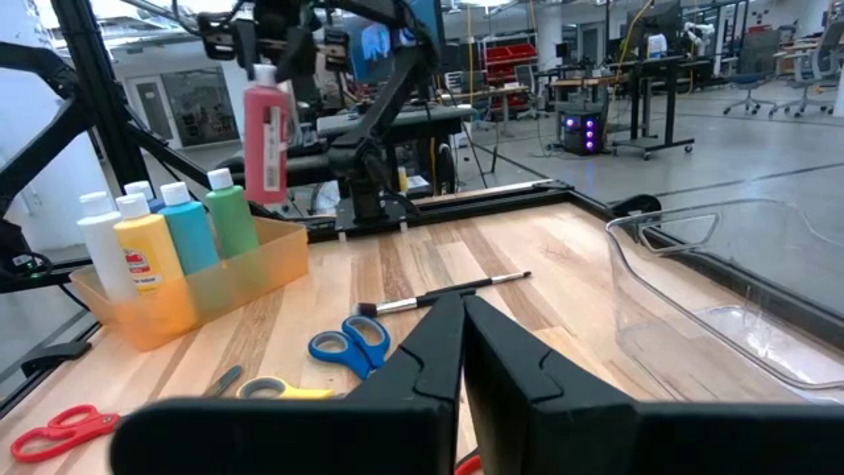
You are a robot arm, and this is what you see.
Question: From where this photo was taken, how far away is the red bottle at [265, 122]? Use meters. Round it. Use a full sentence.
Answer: The red bottle at [265, 122] has a depth from the camera of 0.50 m.

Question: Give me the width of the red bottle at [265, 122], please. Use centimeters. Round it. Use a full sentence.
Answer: Width-wise, the red bottle at [265, 122] comes in at 5 cm.

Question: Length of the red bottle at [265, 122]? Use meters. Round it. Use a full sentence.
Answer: Taking its longest dimension, the red bottle at [265, 122] measures about 0.16 m.

